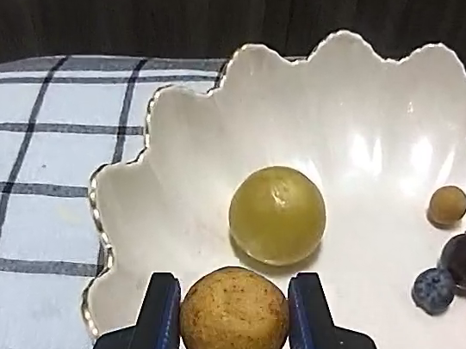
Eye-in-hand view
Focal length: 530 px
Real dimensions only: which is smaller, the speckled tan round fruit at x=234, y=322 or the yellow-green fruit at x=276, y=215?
speckled tan round fruit

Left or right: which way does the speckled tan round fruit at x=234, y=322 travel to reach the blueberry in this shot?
right

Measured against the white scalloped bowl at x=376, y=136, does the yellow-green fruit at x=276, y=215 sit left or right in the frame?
left

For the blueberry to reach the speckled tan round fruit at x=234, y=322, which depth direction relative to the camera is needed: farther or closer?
closer

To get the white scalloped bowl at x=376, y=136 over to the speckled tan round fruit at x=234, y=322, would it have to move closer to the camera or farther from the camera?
closer

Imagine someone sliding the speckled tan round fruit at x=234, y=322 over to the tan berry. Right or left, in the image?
right

